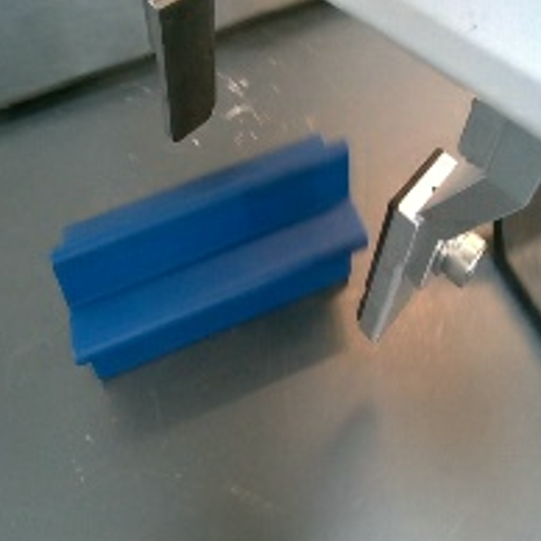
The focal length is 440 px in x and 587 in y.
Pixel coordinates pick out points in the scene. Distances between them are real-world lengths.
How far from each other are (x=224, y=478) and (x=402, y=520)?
5.7 cm

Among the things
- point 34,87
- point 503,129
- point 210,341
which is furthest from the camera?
point 34,87

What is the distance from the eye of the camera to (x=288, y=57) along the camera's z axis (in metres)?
0.24

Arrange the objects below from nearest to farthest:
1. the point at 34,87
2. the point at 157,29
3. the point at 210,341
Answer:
1. the point at 157,29
2. the point at 210,341
3. the point at 34,87

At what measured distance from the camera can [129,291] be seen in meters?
0.14

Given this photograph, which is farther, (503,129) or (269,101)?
(269,101)

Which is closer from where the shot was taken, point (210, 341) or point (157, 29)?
point (157, 29)

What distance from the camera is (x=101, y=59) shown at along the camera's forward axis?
0.735ft

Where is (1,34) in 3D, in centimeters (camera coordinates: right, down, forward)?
(-13.4, -8.8, 21.2)

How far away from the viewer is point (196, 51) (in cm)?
13.7

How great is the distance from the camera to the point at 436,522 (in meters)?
0.14

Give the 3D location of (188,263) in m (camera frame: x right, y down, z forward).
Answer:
(-0.028, -0.002, 0.145)

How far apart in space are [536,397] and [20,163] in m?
0.23

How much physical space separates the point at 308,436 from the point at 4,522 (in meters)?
0.10

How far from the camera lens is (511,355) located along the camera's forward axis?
0.16 meters

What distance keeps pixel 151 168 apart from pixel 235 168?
71mm

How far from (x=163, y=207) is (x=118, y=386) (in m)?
0.05

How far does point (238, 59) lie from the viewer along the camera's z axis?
0.24 m

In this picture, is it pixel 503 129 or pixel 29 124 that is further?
pixel 29 124

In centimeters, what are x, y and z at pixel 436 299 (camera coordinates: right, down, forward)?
(6.3, 0.9, 17.1)

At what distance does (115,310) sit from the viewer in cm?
13.9

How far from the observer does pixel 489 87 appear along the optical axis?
0.07 m

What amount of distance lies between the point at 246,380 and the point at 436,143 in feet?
0.41
